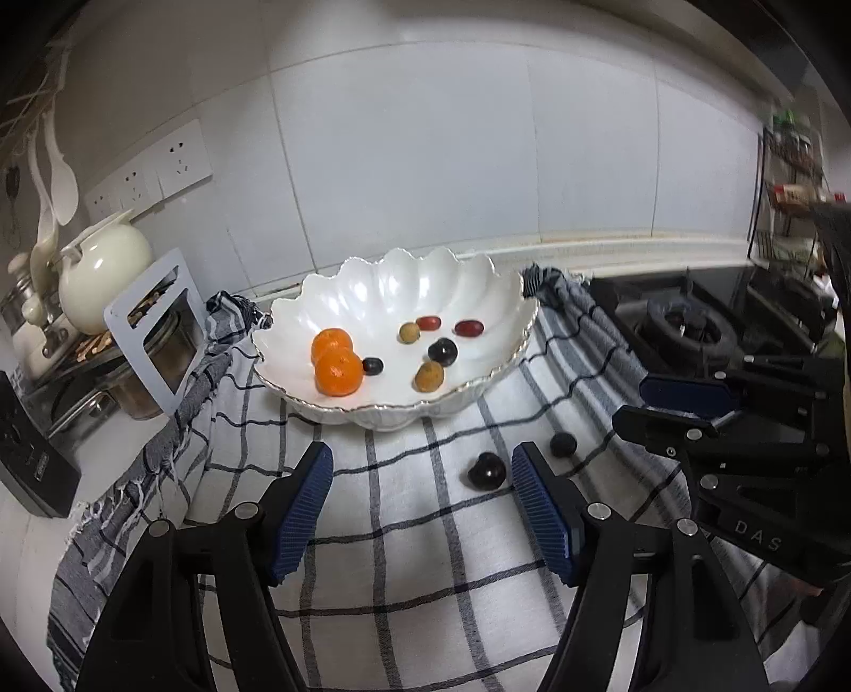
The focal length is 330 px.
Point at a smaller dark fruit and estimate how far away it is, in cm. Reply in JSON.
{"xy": [562, 443], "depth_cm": 23.5}
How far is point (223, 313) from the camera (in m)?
0.400
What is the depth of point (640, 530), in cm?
6.6
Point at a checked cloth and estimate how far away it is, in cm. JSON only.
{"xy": [415, 559], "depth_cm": 19.1}
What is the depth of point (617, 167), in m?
0.389
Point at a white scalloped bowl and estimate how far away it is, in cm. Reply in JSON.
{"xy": [373, 418], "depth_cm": 22.2}
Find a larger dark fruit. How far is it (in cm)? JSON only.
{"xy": [485, 471], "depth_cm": 21.7}
